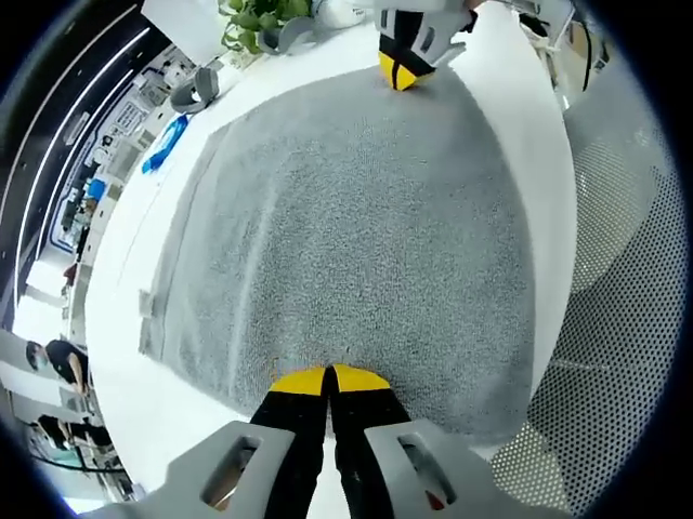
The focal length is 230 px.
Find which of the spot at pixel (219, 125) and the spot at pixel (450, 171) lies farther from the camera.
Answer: the spot at pixel (219, 125)
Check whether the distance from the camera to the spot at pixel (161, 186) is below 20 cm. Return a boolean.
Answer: False
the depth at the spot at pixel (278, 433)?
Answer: Roughly 5.4 cm.
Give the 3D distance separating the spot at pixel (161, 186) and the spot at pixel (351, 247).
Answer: I'd say 42.2 cm.
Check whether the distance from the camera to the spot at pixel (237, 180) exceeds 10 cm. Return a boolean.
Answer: True
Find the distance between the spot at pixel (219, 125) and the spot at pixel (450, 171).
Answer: Estimated: 37.6 cm.
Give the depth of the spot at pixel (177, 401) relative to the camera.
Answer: Estimated at 15.7 cm.
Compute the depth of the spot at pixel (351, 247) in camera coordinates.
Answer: Approximately 14.0 cm.
